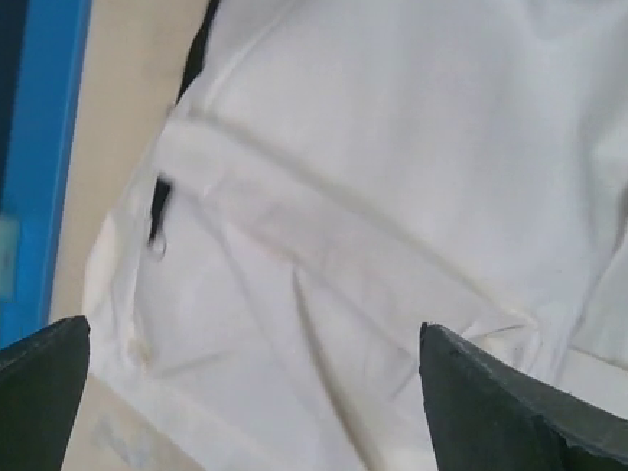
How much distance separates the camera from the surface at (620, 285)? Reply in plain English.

Along the camera's viewing axis, the surface at (620, 285) is 28.2 centimetres out.

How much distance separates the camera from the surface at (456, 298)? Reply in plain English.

Along the camera's viewing axis, the surface at (456, 298) is 28.8 centimetres out.

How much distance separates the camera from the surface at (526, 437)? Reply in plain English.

Along the camera's viewing axis, the surface at (526, 437) is 8.5 centimetres out.

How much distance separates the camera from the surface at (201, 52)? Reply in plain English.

Along the camera's viewing axis, the surface at (201, 52) is 34.4 centimetres out.

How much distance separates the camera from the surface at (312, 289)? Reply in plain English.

Along the camera's viewing axis, the surface at (312, 289) is 31.7 centimetres out.

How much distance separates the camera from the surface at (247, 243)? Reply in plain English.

Along the camera's viewing axis, the surface at (247, 243) is 32.3 centimetres out.

